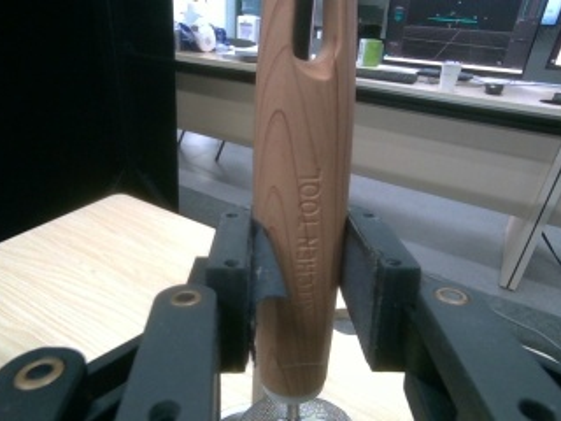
Measured from the camera, the closer of the spot at column 551, row 239 and the spot at column 295, row 125 is the spot at column 295, row 125.
From the viewpoint of this photo, the spot at column 123, row 135 is 1.42 m away.
Out of the spot at column 486, row 135 and the spot at column 281, row 237, the one further from the camera is the spot at column 486, row 135.
A string stretched from the spot at column 546, row 49 to the spot at column 486, row 135 would measure 0.68 m.
Of the spot at column 239, row 234 and the spot at column 546, row 49, nearest the camera position is the spot at column 239, row 234.
The spot at column 123, row 135 and the spot at column 239, row 234 sit about 1.48 m from each other.
